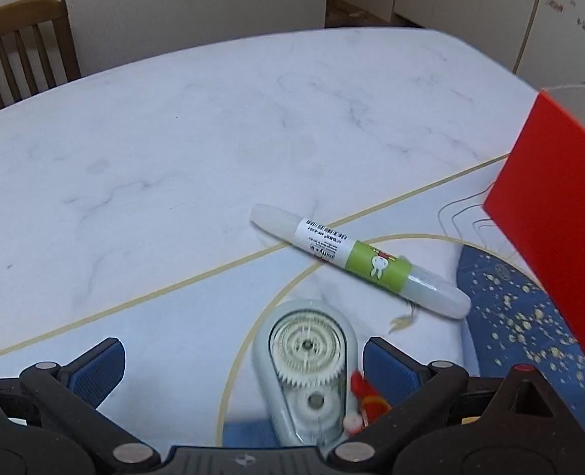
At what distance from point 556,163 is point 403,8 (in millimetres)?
2518

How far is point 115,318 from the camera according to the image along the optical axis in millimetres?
191

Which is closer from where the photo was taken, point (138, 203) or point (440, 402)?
point (440, 402)

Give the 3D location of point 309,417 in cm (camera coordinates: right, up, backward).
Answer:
(0.9, -8.0, -15.6)

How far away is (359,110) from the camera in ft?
1.09

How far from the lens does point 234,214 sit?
0.798 feet

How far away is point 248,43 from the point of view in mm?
411

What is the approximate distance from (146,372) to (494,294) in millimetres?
215

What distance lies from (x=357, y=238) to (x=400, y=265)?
0.04 meters

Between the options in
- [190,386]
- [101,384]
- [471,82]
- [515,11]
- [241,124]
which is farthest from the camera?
[515,11]

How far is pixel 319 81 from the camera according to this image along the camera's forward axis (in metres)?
0.36

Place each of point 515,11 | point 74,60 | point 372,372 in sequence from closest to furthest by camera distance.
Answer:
point 372,372 < point 74,60 < point 515,11

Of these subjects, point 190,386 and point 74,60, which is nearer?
point 190,386

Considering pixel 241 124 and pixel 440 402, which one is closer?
pixel 440 402

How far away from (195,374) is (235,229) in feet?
0.31

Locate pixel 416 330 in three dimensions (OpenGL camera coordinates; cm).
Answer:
(7.1, -5.2, -20.3)

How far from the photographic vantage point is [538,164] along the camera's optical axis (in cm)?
20.7

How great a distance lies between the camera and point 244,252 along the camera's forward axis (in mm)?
226

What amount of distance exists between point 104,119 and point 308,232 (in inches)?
8.85

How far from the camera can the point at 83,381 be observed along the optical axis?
0.318 ft

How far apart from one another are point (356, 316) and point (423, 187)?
126 millimetres

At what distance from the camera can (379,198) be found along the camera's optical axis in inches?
10.39

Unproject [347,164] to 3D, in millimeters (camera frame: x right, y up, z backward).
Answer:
(42, 56, -284)
